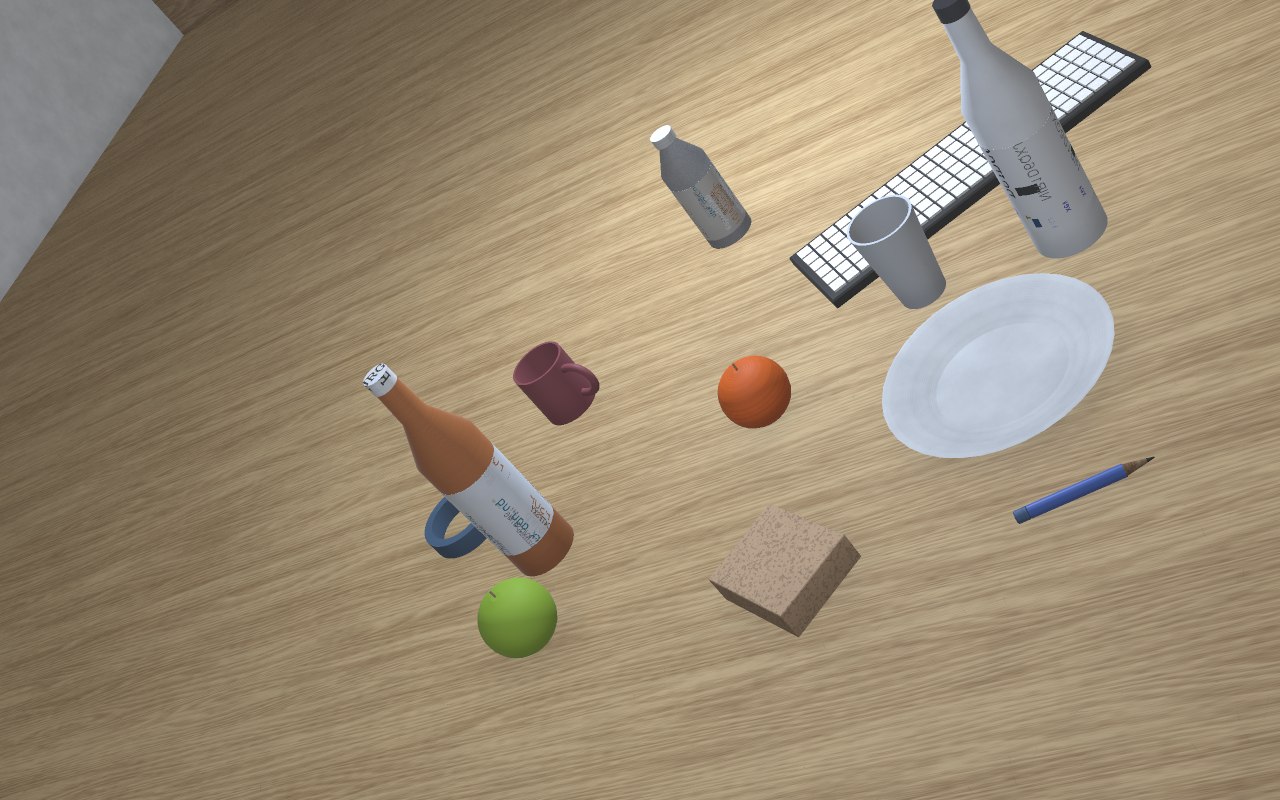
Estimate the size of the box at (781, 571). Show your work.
Physical size ≈ 10.4 cm
Edges: (751, 612), (818, 524)
Size in pixels = √((818 − 751)² + (612 − 524)²) = 111 px
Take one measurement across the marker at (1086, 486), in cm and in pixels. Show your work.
Physical size ≈ 12.6 cm
Edges: (1015, 518), (1154, 457)
Size in pixels = √((1154 − 1015)² + (518 − 457)²) = 152 px
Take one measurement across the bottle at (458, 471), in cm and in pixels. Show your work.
Physical size ≈ 7.4 cm
Edges: (439, 491), (489, 441)
Size in pixels = √((489 − 439)² + (491 − 441)²) = 71 px
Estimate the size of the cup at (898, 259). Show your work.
Physical size ≈ 12.4 cm
Edges: (870, 203), (922, 307)
Size in pixels = √((922 − 870)² + (307 − 203)²) = 116 px
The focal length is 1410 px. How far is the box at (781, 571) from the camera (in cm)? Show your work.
Depth = focal length × physical size / size in pixels = 1410 × 10.4 / 111 = 132.1 cm
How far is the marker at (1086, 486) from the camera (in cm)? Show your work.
Depth = focal length × physical size / size in pixels = 1410 × 12.6 / 152 = 116.9 cm
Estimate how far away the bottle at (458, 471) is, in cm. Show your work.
Depth = focal length × physical size / size in pixels = 1410 × 7.4 / 71 = 147.0 cm
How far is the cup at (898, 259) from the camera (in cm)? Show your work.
Depth = focal length × physical size / size in pixels = 1410 × 12.4 / 116 = 150.7 cm
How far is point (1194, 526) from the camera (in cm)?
112.8
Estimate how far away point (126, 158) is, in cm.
387.8
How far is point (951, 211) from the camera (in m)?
1.570
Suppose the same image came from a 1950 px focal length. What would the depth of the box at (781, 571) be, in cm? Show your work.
Depth = focal length × physical size / size in pixels = 1950 × 10.4 / 111 = 182.7 cm
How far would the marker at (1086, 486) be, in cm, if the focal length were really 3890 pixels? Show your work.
Depth = focal length × physical size / size in pixels = 3890 × 12.6 / 152 = 322.5 cm
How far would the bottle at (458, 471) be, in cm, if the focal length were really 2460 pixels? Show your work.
Depth = focal length × physical size / size in pixels = 2460 × 7.4 / 71 = 256.4 cm
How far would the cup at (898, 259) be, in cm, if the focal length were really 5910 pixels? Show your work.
Depth = focal length × physical size / size in pixels = 5910 × 12.4 / 116 = 631.8 cm
